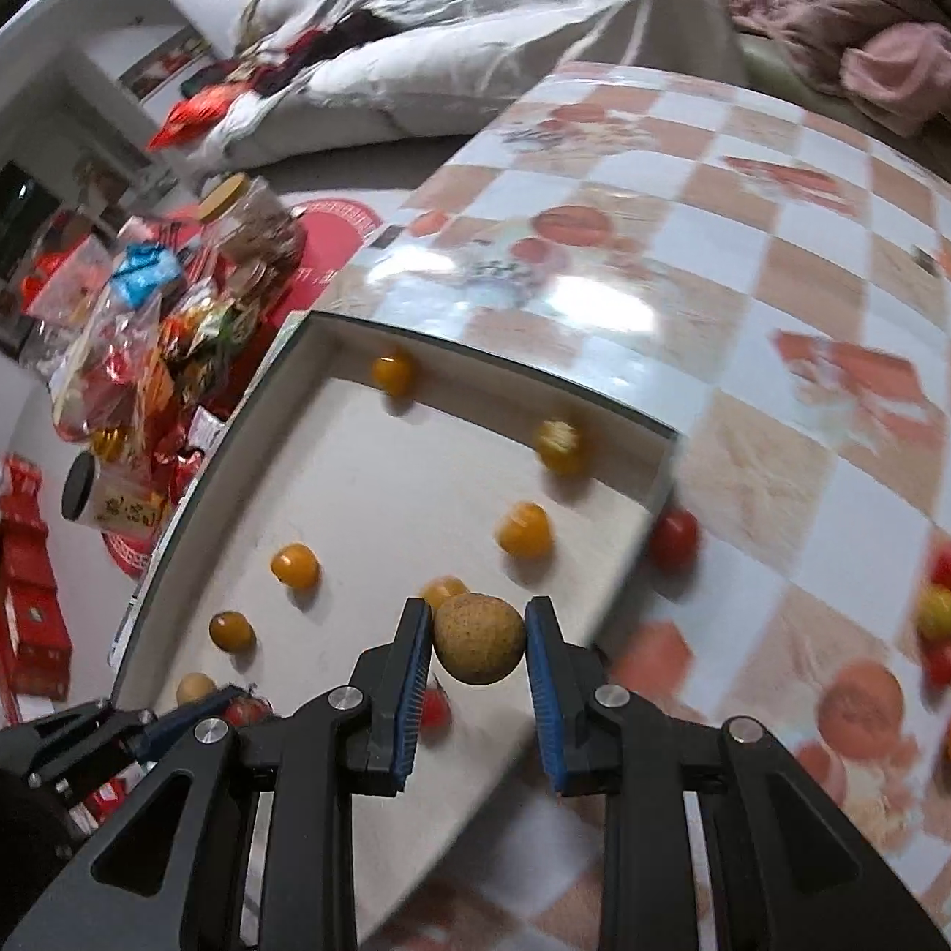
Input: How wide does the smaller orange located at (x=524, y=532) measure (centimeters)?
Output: Best guess: 2.2 cm.
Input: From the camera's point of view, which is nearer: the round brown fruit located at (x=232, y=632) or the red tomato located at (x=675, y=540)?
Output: The red tomato is the nearer one.
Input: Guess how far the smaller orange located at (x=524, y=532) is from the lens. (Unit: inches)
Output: Depth: 6.7 in.
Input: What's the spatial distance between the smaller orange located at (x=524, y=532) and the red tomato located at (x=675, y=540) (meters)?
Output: Estimated: 0.057 m.
